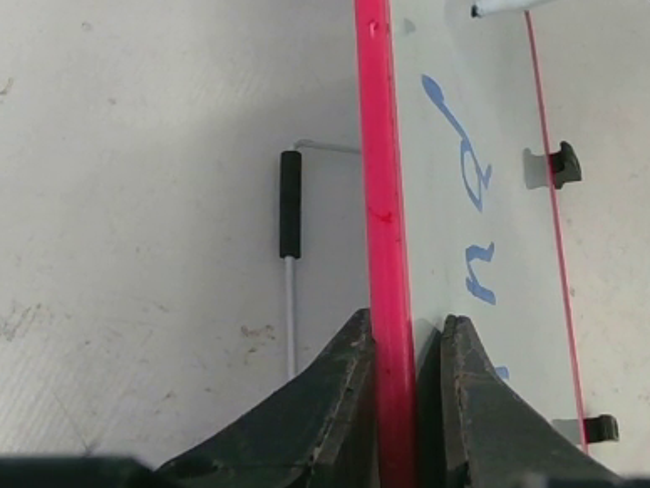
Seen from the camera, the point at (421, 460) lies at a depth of 114 mm.
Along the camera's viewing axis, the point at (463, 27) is 207 mm out.
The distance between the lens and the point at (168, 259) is 334 mm.
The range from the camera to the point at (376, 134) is 135 mm.
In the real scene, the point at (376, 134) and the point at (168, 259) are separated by 215 mm, point to point.
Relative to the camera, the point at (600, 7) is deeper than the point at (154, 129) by 137 mm.
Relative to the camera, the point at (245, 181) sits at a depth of 357 mm.
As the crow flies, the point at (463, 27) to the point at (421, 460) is 136 mm.
